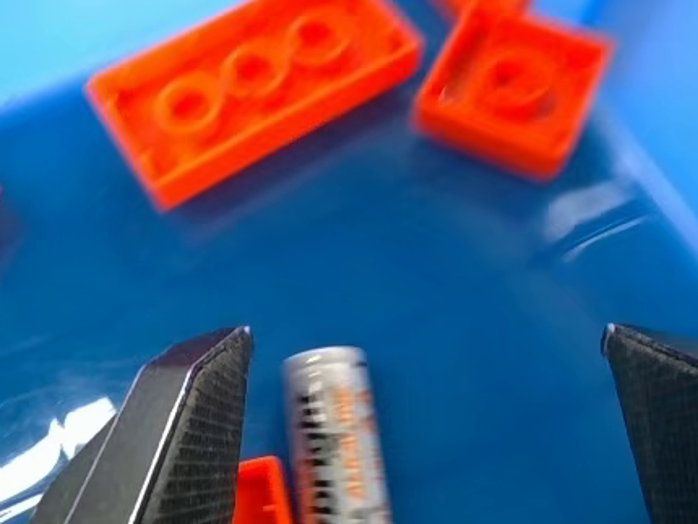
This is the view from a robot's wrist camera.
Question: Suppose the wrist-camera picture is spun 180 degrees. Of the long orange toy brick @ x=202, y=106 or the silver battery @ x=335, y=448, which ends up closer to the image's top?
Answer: the silver battery

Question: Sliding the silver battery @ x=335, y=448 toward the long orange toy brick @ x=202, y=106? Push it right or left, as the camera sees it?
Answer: left

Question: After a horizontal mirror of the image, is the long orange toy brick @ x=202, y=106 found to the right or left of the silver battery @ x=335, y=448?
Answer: right

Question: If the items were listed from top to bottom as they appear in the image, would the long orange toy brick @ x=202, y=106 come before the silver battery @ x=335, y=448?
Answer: yes

